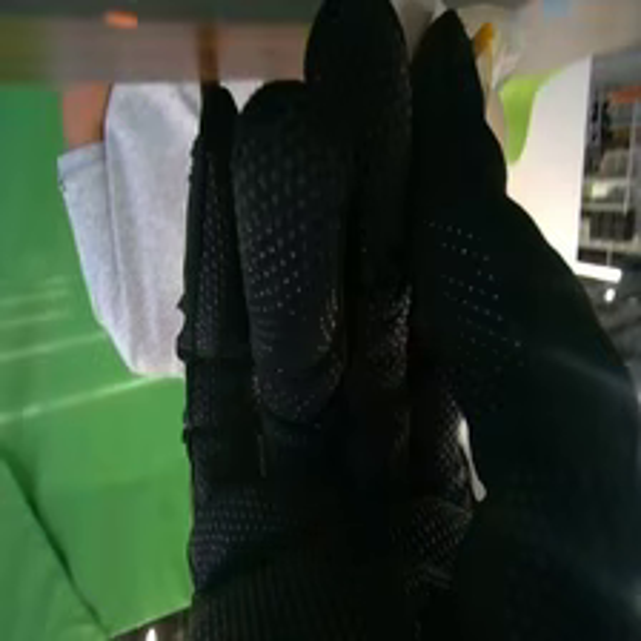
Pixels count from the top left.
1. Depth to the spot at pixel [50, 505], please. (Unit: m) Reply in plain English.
The distance from the camera to the spot at pixel [50, 505] is 1.344 metres.
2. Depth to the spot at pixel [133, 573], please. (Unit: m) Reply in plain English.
The distance from the camera to the spot at pixel [133, 573] is 1.507 metres.
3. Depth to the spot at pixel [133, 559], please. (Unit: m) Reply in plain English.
The distance from the camera to the spot at pixel [133, 559] is 1.499 metres.
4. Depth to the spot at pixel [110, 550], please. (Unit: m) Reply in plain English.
The distance from the camera to the spot at pixel [110, 550] is 1.454 metres.
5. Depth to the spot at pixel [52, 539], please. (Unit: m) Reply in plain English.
The distance from the camera to the spot at pixel [52, 539] is 1.371 metres.
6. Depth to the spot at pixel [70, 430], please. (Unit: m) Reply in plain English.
The distance from the camera to the spot at pixel [70, 430] is 1.307 metres.
